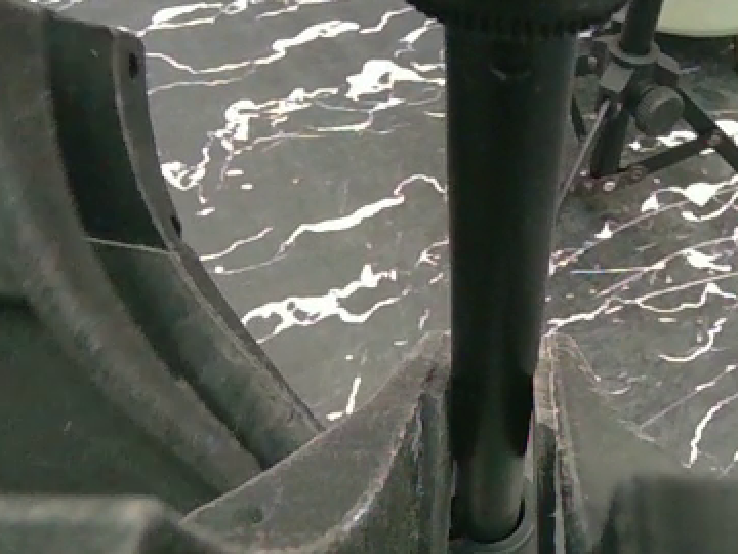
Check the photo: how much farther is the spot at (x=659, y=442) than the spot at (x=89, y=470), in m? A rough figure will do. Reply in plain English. The spot at (x=659, y=442) sits 0.20m further back.
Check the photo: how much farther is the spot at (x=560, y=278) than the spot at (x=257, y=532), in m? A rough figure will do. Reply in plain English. The spot at (x=560, y=278) sits 0.32m further back.
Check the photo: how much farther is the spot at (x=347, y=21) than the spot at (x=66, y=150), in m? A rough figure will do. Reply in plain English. The spot at (x=347, y=21) sits 0.39m further back.
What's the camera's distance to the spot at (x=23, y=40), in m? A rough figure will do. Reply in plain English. It's 0.13m away.
